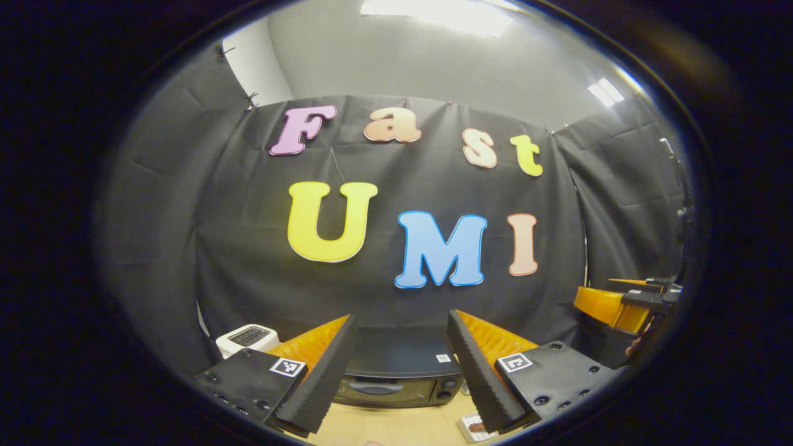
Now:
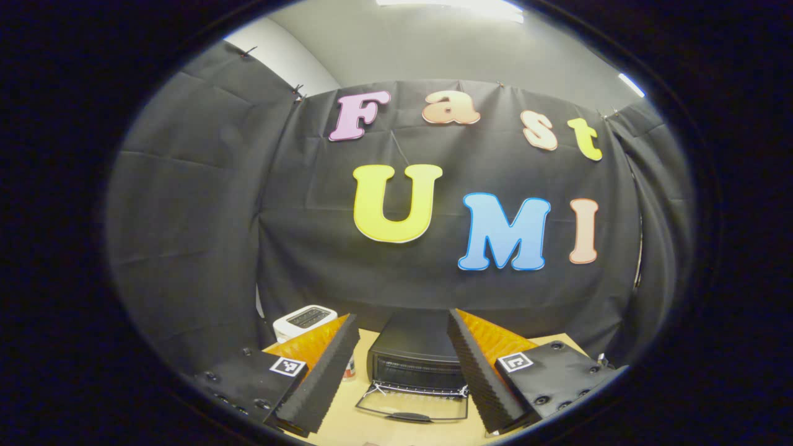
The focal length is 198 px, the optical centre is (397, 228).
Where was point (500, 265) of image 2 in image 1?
[438, 282]
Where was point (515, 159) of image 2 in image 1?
[453, 177]
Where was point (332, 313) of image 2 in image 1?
[271, 332]
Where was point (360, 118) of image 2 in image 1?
[303, 132]
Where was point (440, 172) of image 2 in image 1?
[375, 190]
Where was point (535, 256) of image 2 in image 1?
[473, 271]
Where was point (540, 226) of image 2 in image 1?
[477, 242]
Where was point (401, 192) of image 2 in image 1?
[336, 210]
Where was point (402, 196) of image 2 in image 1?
[336, 214]
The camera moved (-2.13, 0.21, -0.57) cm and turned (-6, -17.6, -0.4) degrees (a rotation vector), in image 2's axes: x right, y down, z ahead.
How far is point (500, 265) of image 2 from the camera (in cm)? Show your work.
Same point in image 1: (438, 282)
Lens distortion: too large to triangulate
Depth ~ 66.5 cm
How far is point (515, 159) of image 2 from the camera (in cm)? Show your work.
Same point in image 1: (453, 177)
Lens distortion: too large to triangulate
Depth ~ 63.5 cm
